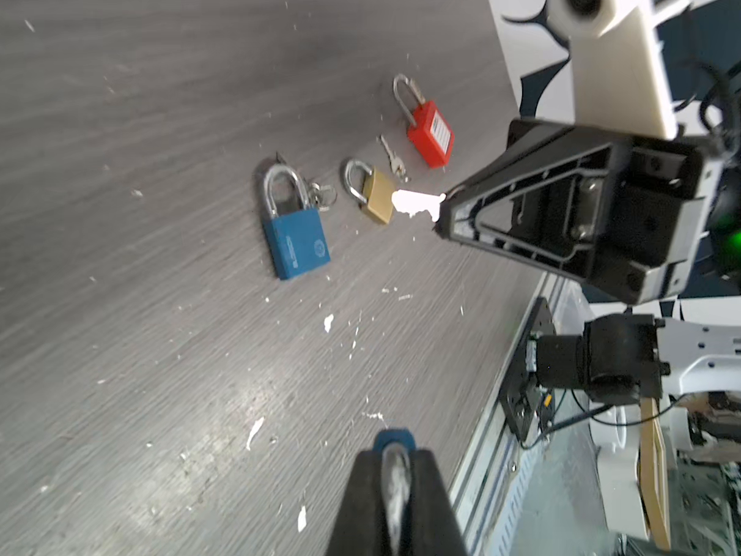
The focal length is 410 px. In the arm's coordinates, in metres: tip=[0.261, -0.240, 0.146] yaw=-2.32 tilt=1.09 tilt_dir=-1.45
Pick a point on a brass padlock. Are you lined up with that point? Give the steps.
Brass padlock: at (378, 199)
Spot straight below the gripper: (139, 431)
Offset right in the picture ≈ 0.145 m
Offset up in the picture ≈ 0.142 m
Picture right, in the arm's axes = (cos(yaw), sin(yaw)) = (cos(-2.32), sin(-2.32)) = (-0.681, -0.732)
Picture up, in the arm's axes = (-sin(yaw), cos(yaw)) = (0.732, -0.681)
Move = offset right * picture right + offset up * picture up = 0.145 * (-0.681, -0.732) + 0.142 * (0.732, -0.681) = (0.005, -0.203) m
Goal = tip + move = (0.261, -0.240) + (0.005, -0.203) = (0.266, -0.443) m
Distance to move = sqrt(0.005^2 + (-0.203)^2) = 0.203 m
Lined up (within 0.02 m)? 0.203 >= 0.02, so no
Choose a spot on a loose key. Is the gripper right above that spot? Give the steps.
Loose key: at (390, 154)
Spot straight below the gripper: (139, 431)
Offset right in the picture ≈ 0.169 m
Offset up in the picture ≈ 0.190 m
Picture right, in the arm's axes = (cos(yaw), sin(yaw)) = (cos(-2.32), sin(-2.32)) = (-0.681, -0.732)
Picture up, in the arm's axes = (-sin(yaw), cos(yaw)) = (0.732, -0.681)
Move = offset right * picture right + offset up * picture up = 0.169 * (-0.681, -0.732) + 0.190 * (0.732, -0.681) = (0.024, -0.253) m
Goal = tip + move = (0.261, -0.240) + (0.024, -0.253) = (0.285, -0.493) m
Distance to move = sqrt(0.024^2 + (-0.253)^2) = 0.254 m
Lined up (within 0.02 m)? 0.254 >= 0.02, so no
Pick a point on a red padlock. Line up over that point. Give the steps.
Red padlock: at (430, 134)
Spot straight below the gripper: (139, 431)
Offset right in the picture ≈ 0.203 m
Offset up in the picture ≈ 0.216 m
Picture right, in the arm's axes = (cos(yaw), sin(yaw)) = (cos(-2.32), sin(-2.32)) = (-0.681, -0.732)
Picture up, in the arm's axes = (-sin(yaw), cos(yaw)) = (0.732, -0.681)
Move = offset right * picture right + offset up * picture up = 0.203 * (-0.681, -0.732) + 0.216 * (0.732, -0.681) = (0.020, -0.296) m
Goal = tip + move = (0.261, -0.240) + (0.020, -0.296) = (0.281, -0.536) m
Distance to move = sqrt(0.020^2 + (-0.296)^2) = 0.297 m
Lined up already (within 0.02 m)? 0.297 >= 0.02, so no
